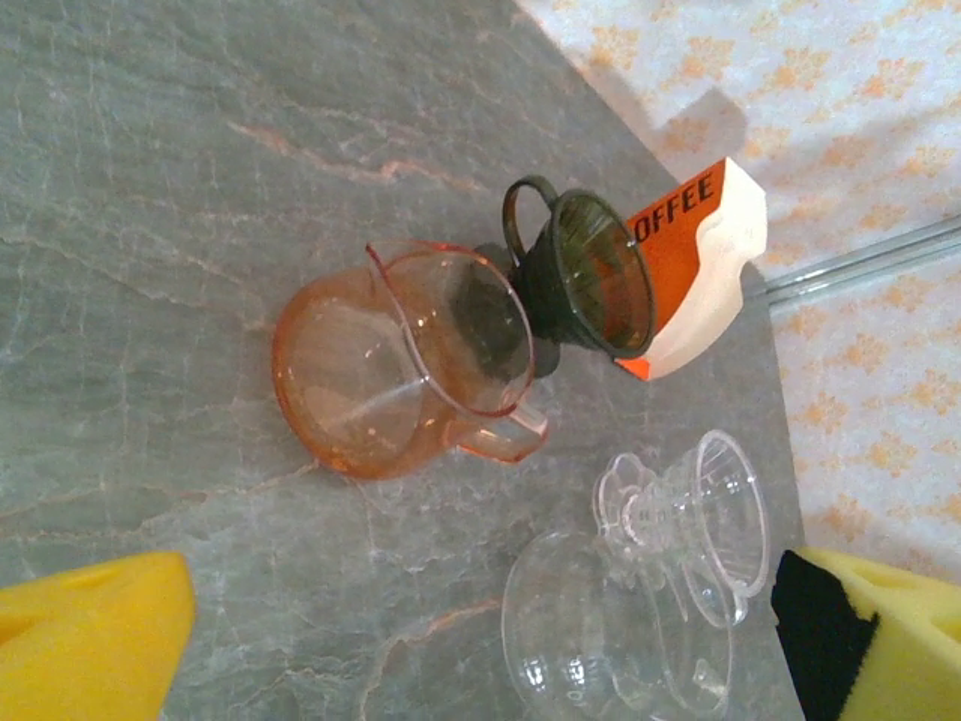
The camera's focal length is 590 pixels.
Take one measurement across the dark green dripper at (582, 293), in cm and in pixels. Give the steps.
Physical size ≈ 9.2 cm
Edges: (568, 190), (591, 349)
Apparent size = √((591 - 568)² + (349 - 190)²) = 161 px
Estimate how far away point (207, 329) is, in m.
0.253
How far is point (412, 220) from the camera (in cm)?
36.2
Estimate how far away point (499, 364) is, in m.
0.280
